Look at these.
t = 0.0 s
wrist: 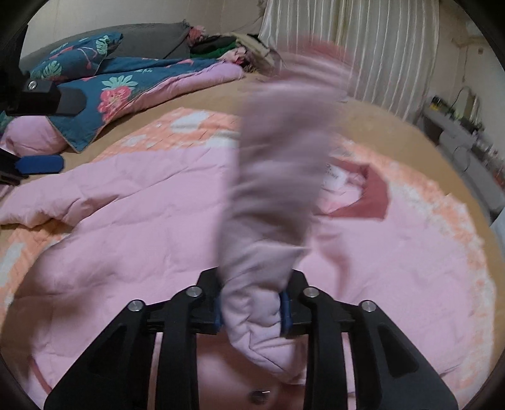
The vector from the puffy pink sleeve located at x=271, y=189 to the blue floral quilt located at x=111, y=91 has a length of 679 mm.
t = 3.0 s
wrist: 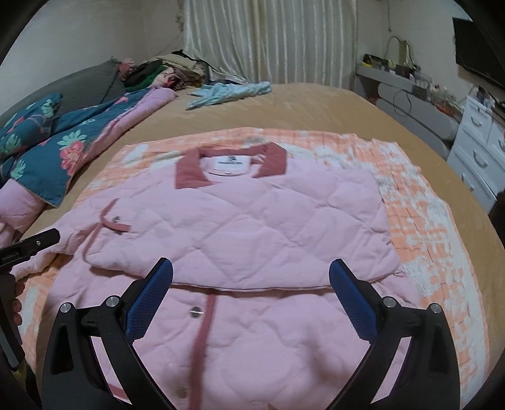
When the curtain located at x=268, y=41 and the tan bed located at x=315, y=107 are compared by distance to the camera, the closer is the tan bed.
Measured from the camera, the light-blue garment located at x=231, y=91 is 900 mm away.
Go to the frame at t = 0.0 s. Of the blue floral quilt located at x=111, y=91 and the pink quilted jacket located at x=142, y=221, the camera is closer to the pink quilted jacket.
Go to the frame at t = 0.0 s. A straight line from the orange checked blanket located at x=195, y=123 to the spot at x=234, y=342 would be 497 mm long.
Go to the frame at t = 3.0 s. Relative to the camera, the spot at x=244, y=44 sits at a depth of 1774 mm.
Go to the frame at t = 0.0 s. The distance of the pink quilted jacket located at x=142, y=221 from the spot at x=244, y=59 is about 1968 mm.
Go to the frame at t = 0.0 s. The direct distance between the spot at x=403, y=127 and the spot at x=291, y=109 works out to 1206 mm.
